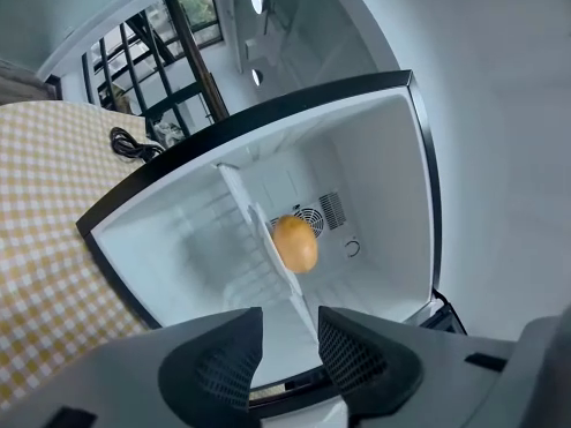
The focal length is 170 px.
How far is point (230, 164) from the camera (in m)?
0.233
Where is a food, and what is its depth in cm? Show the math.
Position in the image: (294, 240)
Endpoints: (284, 215), (308, 270)
Apparent size = sqrt((308 - 284)^2 + (270 - 215)^2) = 60 px
Real size ≈ 9.0 cm
Depth = focal length * real size / apparent size = 170 * 9.0 / 60 = 25.5 cm
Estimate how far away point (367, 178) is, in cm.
31.9
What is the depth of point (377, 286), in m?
0.370
